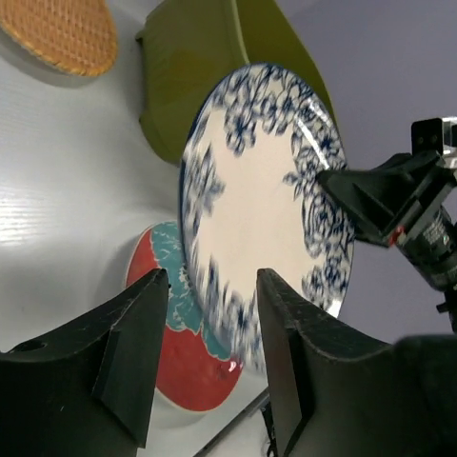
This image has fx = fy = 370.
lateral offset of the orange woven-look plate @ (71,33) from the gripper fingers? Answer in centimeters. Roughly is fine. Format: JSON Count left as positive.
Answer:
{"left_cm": 16}
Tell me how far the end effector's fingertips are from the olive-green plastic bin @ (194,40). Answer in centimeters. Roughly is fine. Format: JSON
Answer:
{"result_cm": 36}
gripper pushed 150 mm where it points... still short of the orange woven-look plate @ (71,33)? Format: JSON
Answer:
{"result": true}
